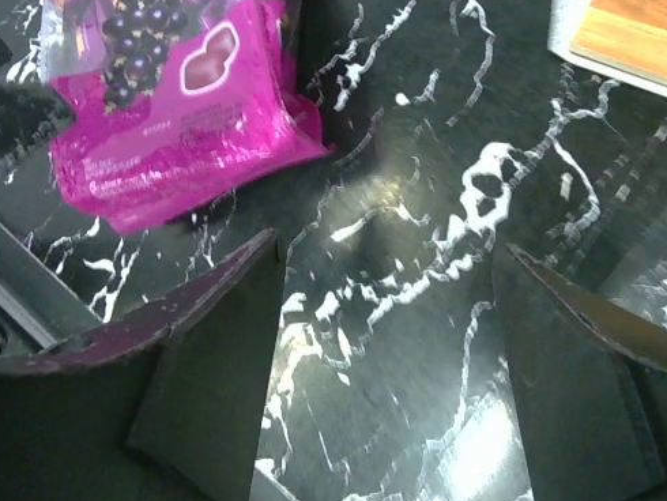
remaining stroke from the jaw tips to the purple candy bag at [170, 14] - 14.3 cm.
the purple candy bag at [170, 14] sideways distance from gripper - Left: 10.1 cm.
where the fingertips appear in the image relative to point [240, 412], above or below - Above.
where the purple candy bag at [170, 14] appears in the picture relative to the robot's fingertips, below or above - Above.
